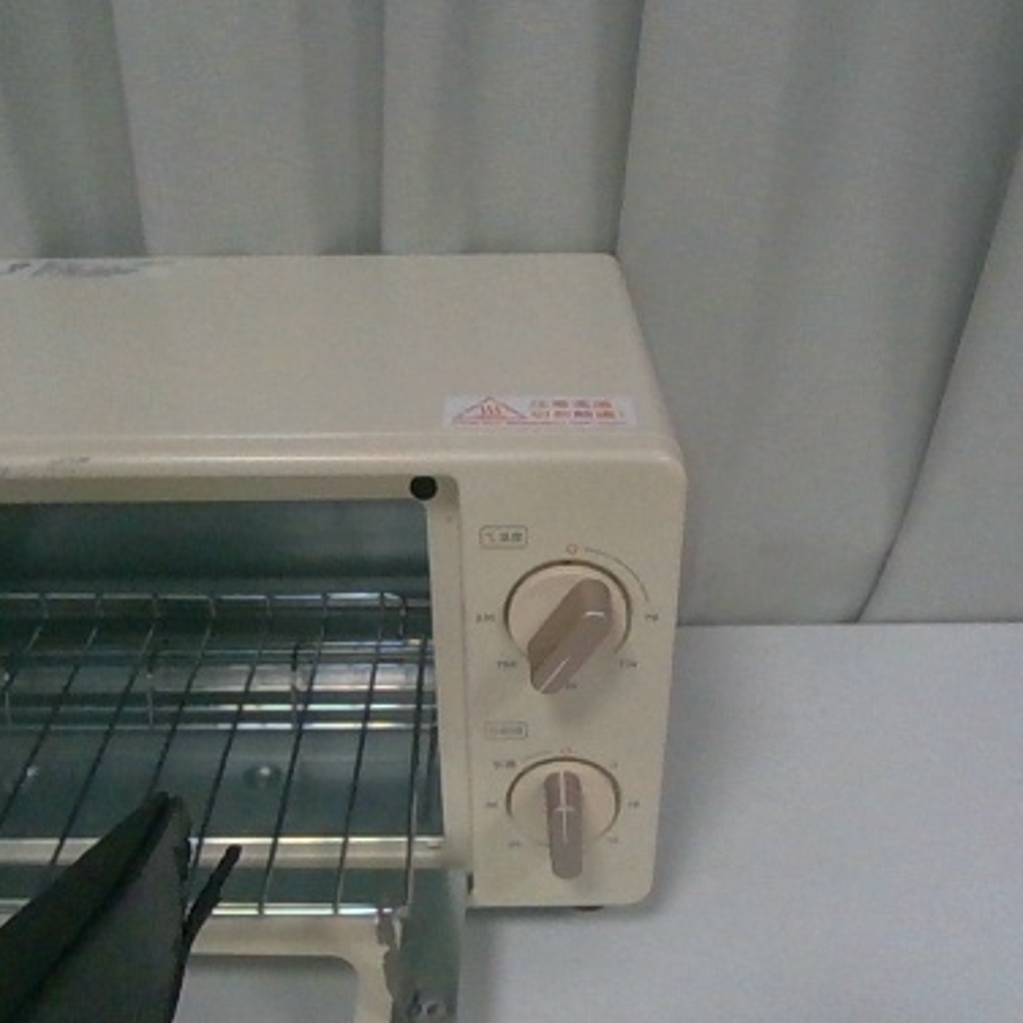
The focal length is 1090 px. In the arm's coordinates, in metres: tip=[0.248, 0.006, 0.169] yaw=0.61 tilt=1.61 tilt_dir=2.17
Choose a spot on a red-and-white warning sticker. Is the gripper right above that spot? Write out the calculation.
Red-and-white warning sticker: pixel (540, 406)
Where the gripper would land: below the image
Offset right in the image ≈ 0.004 m
Offset up in the image ≈ 0.223 m
Image right, in the arm's axes = (cos(yaw), sin(yaw)) = (cos(0.61), sin(0.61)) = (0.820, 0.573)
Image up, in the arm's axes = (-sin(yaw), cos(yaw)) = (-0.573, 0.820)
Move = offset right × image right + offset up × image up = 0.004 × (0.820, 0.573) + 0.223 × (-0.573, 0.820) = (-0.124, 0.185) m
Goal = tip + move = (0.248, 0.006) + (-0.124, 0.185) = (0.124, 0.191) m
Length of the move = √((-0.124)² + 0.185²) = 0.223 m
Lined up (within 0.02 m)? 0.223 ≥ 0.02, so no
